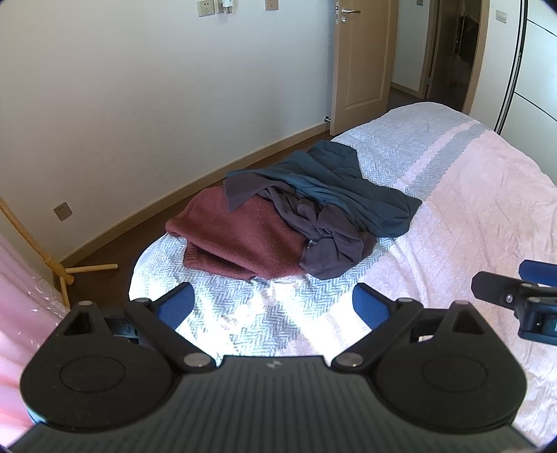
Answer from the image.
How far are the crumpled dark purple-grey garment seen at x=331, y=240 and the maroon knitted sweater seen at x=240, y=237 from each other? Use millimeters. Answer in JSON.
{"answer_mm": 172}

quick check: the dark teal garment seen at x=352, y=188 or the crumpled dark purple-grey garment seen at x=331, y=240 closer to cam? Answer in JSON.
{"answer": "crumpled dark purple-grey garment"}

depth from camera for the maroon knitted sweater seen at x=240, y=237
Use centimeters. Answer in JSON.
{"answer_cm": 50.6}

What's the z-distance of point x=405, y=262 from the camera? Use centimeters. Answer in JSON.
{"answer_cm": 48.5}

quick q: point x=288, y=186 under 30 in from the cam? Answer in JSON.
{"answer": true}

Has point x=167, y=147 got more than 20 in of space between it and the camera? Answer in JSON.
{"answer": true}

